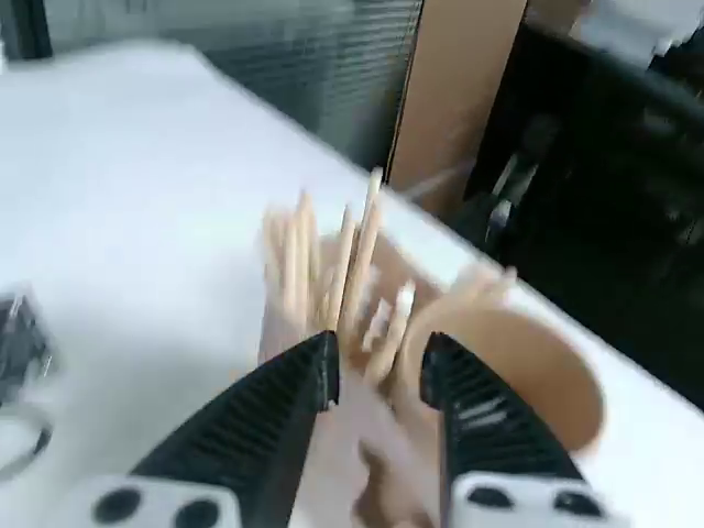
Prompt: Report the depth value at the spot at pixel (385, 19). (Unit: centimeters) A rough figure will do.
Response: The camera is 112 cm from the spot at pixel (385, 19).

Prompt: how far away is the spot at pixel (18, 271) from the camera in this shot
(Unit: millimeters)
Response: That's 367 mm.

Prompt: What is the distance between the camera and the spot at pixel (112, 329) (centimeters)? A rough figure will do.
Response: Maybe 35 cm.

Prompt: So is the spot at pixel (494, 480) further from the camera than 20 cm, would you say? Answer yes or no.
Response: no

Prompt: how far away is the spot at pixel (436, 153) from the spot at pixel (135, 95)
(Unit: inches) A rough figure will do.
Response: I get 43 in.

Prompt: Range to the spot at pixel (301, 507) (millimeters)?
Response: It's 293 mm away.

